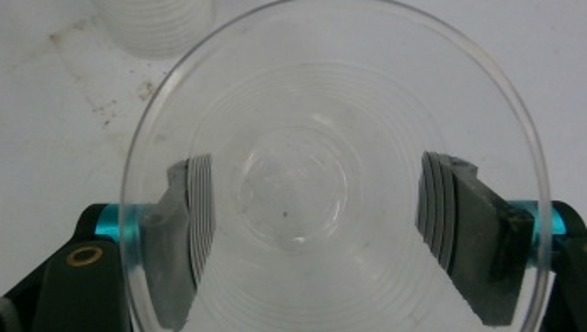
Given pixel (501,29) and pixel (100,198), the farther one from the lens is pixel (501,29).
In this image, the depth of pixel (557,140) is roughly 22 cm.
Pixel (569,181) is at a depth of 21 cm.
